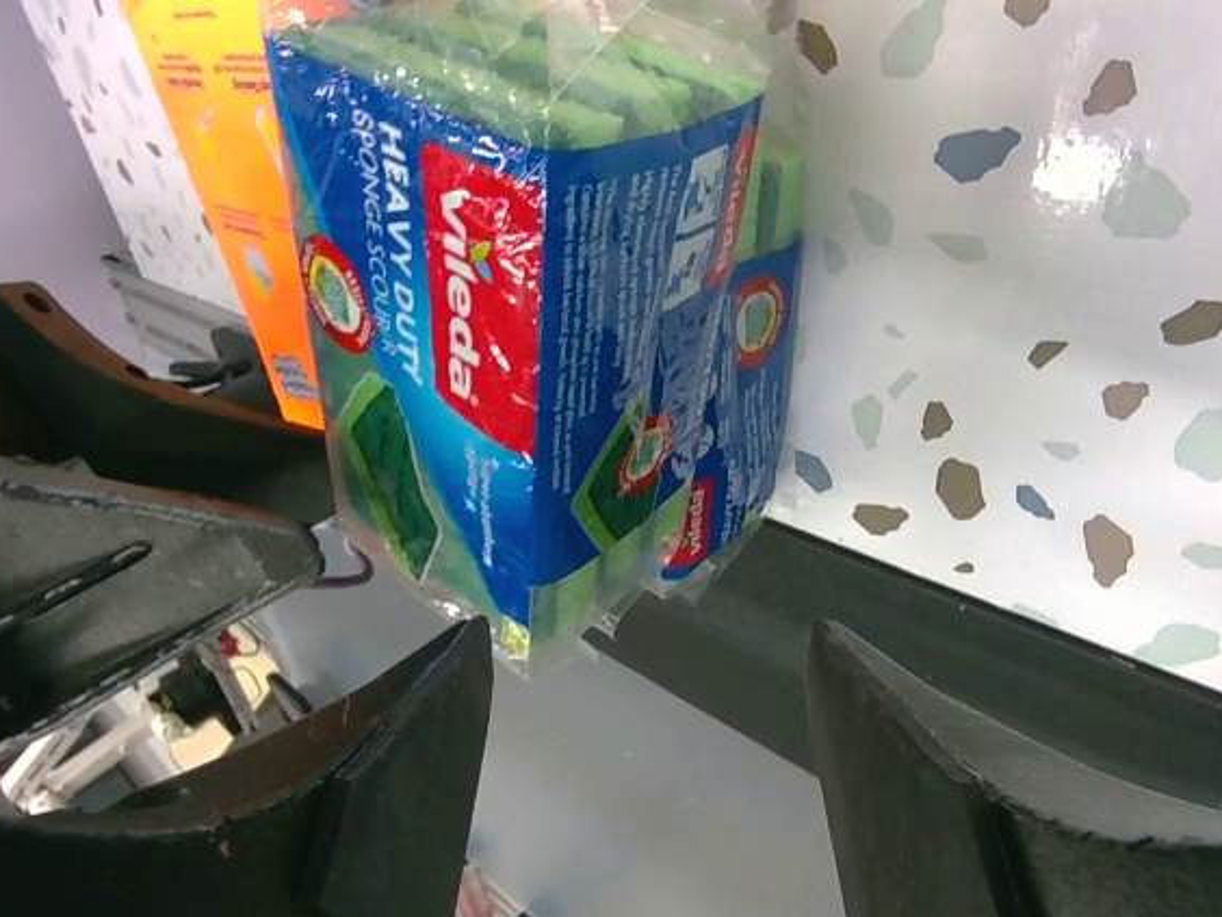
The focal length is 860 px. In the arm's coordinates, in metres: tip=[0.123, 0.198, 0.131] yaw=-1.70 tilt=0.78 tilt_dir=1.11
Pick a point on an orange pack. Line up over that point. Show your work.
Orange pack: at (200, 44)
Going straight down, the gripper lands at: (975, 391)
Gap right in the picture ≈ -0.195 m
Gap up in the picture ≈ 0.073 m
Picture right, in the arm's axes = (cos(yaw), sin(yaw)) = (cos(-1.70), sin(-1.70)) = (-0.129, -0.992)
Picture up, in the arm's axes = (-sin(yaw), cos(yaw)) = (0.992, -0.129)
Move = gap right * picture right + gap up * picture up = -0.195 * (-0.129, -0.992) + 0.073 * (0.992, -0.129) = (0.098, 0.184) m
Target = tip + move = (0.123, 0.198) + (0.098, 0.184) = (0.221, 0.382) m
Length of the move = sqrt(0.098^2 + 0.184^2) = 0.208 m
Lined up already (within 0.02 m)? 0.208 >= 0.02, so no
